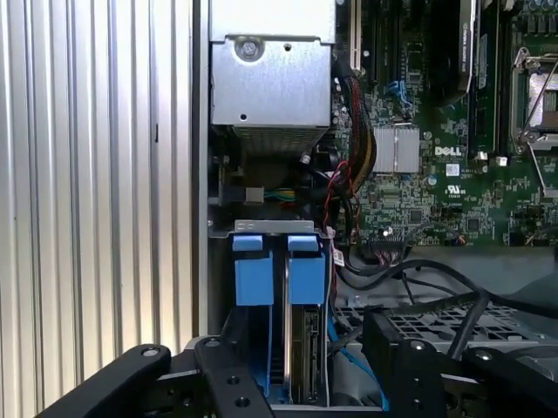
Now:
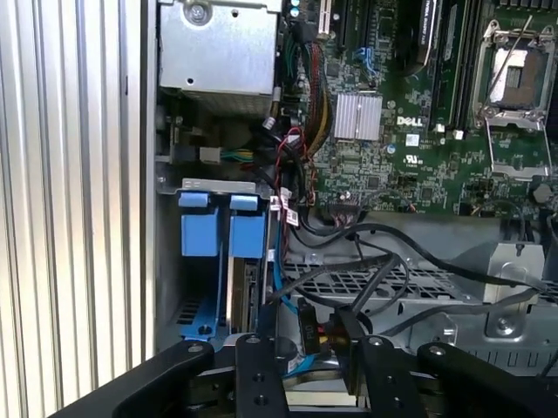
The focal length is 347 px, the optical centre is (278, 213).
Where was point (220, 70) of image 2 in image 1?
[274, 105]
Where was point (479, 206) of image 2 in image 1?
[533, 235]
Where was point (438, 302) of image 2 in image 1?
[512, 344]
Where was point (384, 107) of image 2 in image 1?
[420, 138]
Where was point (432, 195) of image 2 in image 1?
[479, 226]
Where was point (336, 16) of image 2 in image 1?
[366, 53]
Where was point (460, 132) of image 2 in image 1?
[504, 159]
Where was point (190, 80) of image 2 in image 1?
[243, 116]
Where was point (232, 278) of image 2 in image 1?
[290, 328]
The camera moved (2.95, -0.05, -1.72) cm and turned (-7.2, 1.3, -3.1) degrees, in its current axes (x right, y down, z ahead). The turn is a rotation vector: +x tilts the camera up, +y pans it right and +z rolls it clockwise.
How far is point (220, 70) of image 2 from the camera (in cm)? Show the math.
In image 1: (274, 105)
Lens distortion: small
Corrected for the turn = (274, 105) rotated by (7.2, -1.3, 3.1) degrees = (273, 55)
Parallax in x = 273 − 220 = 53 px
Pixels from centre = 273 − 278 = -5 px
Depth = (focal length × move right − pixels from centre × move ahead) ÷ parallax = (347 × 2.95 − (-5) × (-1.72)) ÷ 53 = (1023.65 − 8.6) ÷ 53 = 1015.05 ÷ 53 = 19.2 cm
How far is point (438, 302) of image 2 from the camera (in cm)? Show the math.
In image 1: (512, 344)
Lens distortion: small
Corrected for the turn = (512, 344) rotated by (7.2, -1.3, 3.1) degrees = (486, 306)
Parallax in x = 486 − 438 = 48 px
Pixels from centre = 486 − 278 = 208 px
Depth = (focal length × move right − pixels from centre × move ahead) ÷ parallax = (347 × 2.95 − 208 × (-1.72)) ÷ 48 = (1023.65 − (-357.76)) ÷ 48 = 1381.41 ÷ 48 = 28.8 cm
